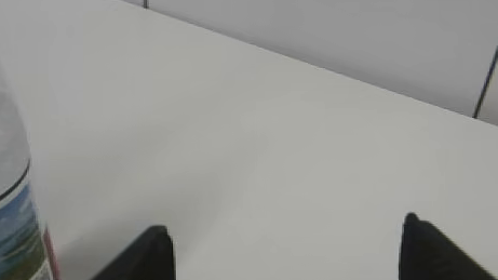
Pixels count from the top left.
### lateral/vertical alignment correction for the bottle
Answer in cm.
Left 10.7 cm, down 5.2 cm

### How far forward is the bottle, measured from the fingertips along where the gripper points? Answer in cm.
6.8 cm

